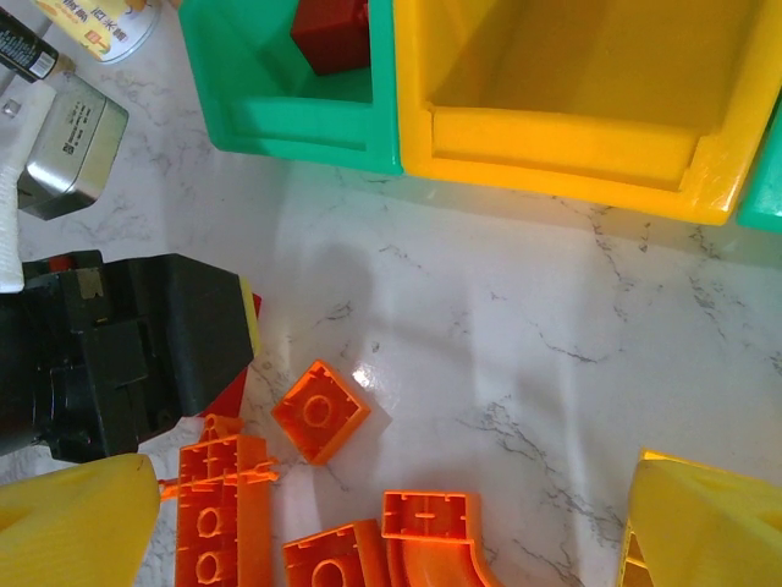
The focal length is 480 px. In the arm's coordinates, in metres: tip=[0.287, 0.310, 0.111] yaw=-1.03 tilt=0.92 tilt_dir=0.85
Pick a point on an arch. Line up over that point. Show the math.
Arch: at (430, 538)
Where the gripper would land: (494, 498)
Offset right in the image ~ -0.019 m
Offset up in the image ~ -0.013 m
Image right, in the arm's axes = (cos(yaw), sin(yaw)) = (cos(-1.03), sin(-1.03)) = (0.515, -0.857)
Image up, in the arm's axes = (-sin(yaw), cos(yaw)) = (0.857, 0.515)
Move = offset right * image right + offset up * image up = -0.019 * (0.515, -0.857) + (-0.013) * (0.857, 0.515) = (-0.021, 0.010) m
New position = tip + move = (0.287, 0.310) + (-0.021, 0.010) = (0.266, 0.320) m
Distance to move = sqrt((-0.021)**2 + 0.010**2) = 0.023 m
Already lined up (within 0.02 m)? 0.023 >= 0.02, so no
